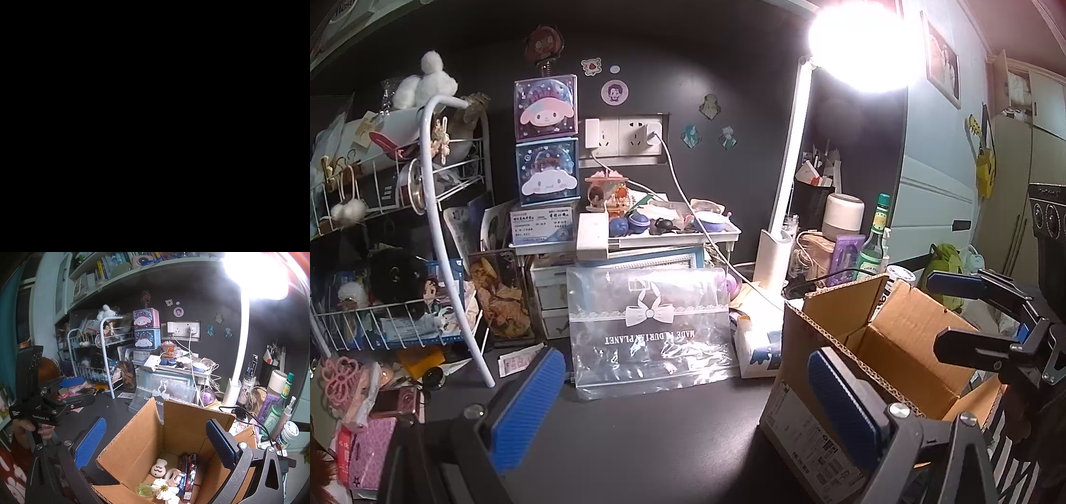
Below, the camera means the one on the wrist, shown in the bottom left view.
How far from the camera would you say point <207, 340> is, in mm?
The camera is 479 mm from point <207, 340>.
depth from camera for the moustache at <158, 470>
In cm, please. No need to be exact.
I'd say 22 cm.
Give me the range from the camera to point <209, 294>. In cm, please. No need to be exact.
About 37 cm.
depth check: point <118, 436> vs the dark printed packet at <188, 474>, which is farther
The dark printed packet at <188, 474> lies farther out.
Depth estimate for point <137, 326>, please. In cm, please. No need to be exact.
That's 45 cm.
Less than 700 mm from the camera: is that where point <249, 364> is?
yes
